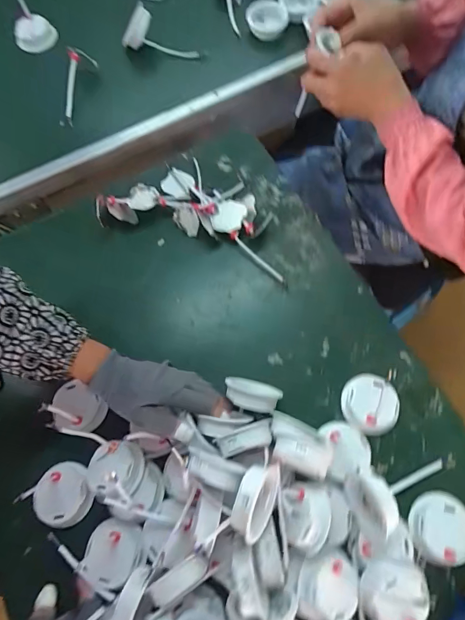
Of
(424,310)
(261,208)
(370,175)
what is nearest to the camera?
(261,208)

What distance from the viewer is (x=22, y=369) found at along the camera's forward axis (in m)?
0.421

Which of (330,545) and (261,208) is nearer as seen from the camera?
(330,545)

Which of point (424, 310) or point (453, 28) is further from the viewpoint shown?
point (424, 310)

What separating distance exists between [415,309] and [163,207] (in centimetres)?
91.2

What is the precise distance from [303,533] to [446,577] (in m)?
0.197

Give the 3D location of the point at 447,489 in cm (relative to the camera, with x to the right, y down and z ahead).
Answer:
(26.2, 21.8, 47.4)

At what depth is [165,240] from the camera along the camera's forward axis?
61.1cm

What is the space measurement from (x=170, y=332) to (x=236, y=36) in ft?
1.865

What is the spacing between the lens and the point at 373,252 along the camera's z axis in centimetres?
74.5

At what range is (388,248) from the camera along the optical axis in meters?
0.709

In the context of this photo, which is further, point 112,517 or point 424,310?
point 424,310

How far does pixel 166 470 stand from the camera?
0.490 m

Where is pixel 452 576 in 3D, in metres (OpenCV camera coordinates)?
(0.256, 0.311, 0.455)

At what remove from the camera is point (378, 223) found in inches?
27.38

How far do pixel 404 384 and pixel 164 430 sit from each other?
0.322m

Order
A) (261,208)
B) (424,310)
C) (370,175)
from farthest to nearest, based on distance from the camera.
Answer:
(424,310) → (370,175) → (261,208)

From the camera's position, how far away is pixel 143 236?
611 mm

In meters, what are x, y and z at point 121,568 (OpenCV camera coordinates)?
(-0.126, 0.296, 0.448)

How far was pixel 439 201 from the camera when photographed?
0.503 meters

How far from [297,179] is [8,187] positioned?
1.755ft

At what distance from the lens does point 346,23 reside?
55.0 centimetres

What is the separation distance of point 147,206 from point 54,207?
7.38 inches
